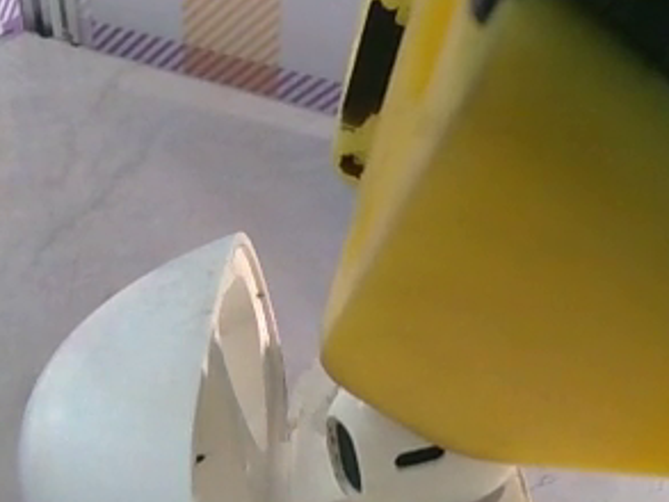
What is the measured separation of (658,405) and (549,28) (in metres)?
0.02

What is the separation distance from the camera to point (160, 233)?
0.51 metres

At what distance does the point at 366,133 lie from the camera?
100 millimetres

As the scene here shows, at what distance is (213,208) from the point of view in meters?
0.54

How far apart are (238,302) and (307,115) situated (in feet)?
1.86

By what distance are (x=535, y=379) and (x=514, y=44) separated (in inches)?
0.87

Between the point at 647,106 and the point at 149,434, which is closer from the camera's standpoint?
the point at 647,106

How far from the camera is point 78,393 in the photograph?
63mm

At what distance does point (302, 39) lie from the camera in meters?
0.72

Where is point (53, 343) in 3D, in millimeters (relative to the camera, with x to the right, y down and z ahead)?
(-131, 44, 433)

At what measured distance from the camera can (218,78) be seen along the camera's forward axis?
30.31 inches

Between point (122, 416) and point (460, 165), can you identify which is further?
point (122, 416)

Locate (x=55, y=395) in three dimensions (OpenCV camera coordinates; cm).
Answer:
(-1.9, 1.0, 6.3)

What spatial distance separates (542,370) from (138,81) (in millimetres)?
654

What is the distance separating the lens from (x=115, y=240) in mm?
505

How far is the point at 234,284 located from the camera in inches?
3.19

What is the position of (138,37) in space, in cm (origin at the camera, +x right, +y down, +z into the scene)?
(-16.4, -18.0, 78.1)

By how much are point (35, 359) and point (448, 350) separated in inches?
15.90

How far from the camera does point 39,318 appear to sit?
0.45 metres

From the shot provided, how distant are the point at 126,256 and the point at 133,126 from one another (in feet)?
0.48
